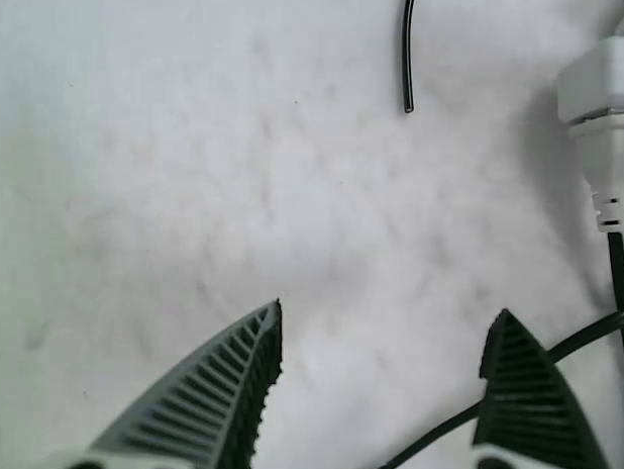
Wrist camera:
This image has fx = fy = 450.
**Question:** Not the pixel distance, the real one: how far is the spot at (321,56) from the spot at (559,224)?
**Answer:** 11.0cm

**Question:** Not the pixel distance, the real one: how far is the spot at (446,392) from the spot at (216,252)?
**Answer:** 9.9cm

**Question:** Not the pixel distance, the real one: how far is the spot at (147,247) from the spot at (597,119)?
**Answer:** 16.5cm

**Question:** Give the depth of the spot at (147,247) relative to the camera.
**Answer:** 17.7cm

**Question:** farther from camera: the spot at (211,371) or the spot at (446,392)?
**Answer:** The spot at (446,392)

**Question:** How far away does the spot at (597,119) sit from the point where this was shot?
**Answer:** 15.0cm

